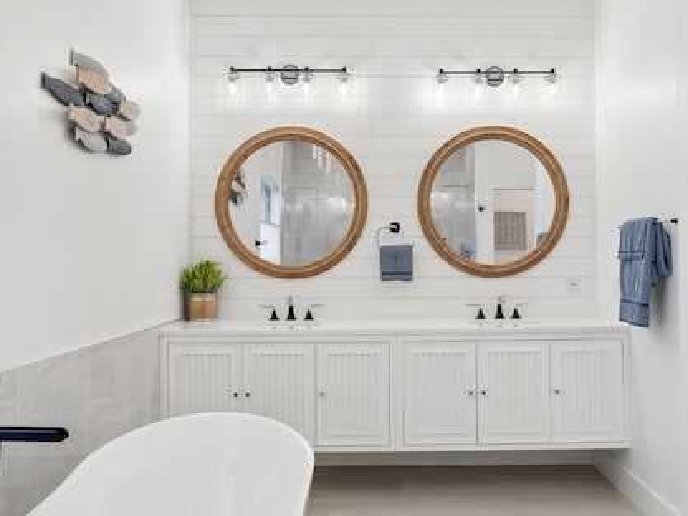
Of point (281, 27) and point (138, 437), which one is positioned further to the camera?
point (281, 27)

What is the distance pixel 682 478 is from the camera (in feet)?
8.23

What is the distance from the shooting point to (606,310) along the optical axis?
3567mm

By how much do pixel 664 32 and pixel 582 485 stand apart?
99.0 inches

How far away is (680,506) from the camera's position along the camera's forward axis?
2.53 meters

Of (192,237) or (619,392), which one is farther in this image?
(192,237)

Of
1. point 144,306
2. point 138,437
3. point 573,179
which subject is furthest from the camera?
point 573,179

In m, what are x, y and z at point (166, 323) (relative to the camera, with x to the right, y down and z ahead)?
(-1.01, 0.37, 3.51)

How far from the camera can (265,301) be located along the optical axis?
3870 millimetres

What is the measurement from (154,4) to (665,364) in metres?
3.28

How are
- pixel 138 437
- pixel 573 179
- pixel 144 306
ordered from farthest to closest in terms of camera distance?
1. pixel 573 179
2. pixel 144 306
3. pixel 138 437

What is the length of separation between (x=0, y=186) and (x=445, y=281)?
8.29ft

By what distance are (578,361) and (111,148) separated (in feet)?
8.59

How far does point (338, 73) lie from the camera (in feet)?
12.6

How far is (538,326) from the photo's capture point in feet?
10.7

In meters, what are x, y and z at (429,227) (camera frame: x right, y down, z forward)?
(0.55, -0.20, 3.78)

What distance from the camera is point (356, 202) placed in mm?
3832

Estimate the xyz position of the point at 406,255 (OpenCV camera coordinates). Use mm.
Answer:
(397, -16, 3736)

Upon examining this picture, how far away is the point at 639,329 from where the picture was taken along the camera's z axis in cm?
307

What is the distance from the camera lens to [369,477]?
3627 millimetres

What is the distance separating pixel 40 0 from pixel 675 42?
8.62 ft

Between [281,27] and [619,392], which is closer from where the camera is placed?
[619,392]

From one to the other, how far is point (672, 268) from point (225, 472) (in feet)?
7.04
